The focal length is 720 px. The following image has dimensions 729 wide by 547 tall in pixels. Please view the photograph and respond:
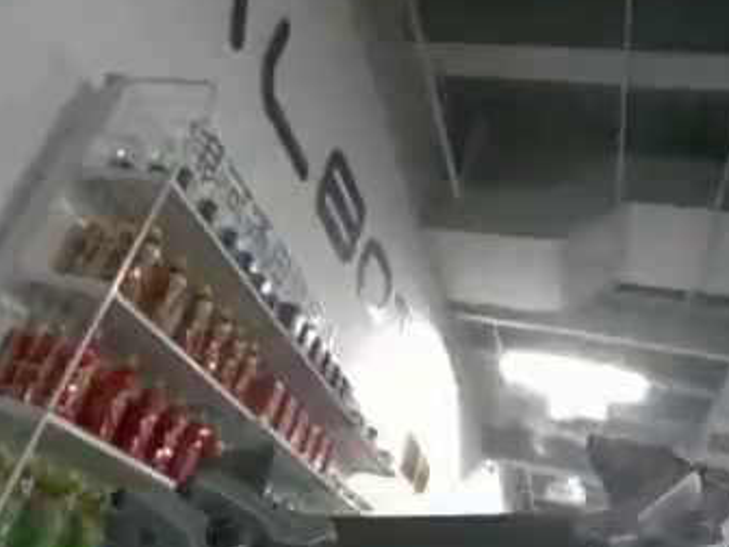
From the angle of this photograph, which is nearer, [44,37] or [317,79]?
[44,37]

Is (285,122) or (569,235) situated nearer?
(285,122)

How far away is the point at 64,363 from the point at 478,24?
10.005 feet

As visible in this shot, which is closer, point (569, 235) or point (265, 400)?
point (265, 400)

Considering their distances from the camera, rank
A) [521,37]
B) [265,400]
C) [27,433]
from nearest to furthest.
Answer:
[27,433] < [265,400] < [521,37]

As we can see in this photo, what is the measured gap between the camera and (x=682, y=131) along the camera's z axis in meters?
4.560

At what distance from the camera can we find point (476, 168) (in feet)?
17.051

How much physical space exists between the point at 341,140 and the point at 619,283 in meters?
3.110

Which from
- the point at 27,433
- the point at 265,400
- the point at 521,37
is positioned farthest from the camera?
the point at 521,37

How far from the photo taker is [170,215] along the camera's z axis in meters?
1.942

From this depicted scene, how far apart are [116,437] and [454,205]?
349.9 cm

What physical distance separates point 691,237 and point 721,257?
0.297 metres

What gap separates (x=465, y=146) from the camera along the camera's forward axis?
199.58 inches

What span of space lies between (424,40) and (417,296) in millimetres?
1849

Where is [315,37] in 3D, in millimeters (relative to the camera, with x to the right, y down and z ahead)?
(-216, -1060, 3268)

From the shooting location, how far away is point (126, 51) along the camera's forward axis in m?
2.172

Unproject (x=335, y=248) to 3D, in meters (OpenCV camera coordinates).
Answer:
(-0.146, -0.128, 3.736)

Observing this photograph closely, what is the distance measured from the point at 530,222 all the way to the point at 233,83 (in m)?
2.684

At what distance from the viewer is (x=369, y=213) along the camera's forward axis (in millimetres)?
4107

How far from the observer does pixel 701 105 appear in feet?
14.123

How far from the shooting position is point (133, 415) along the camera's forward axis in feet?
6.393

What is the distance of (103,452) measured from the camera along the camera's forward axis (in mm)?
1747

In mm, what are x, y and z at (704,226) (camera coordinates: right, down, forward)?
(2268, -312, 4672)
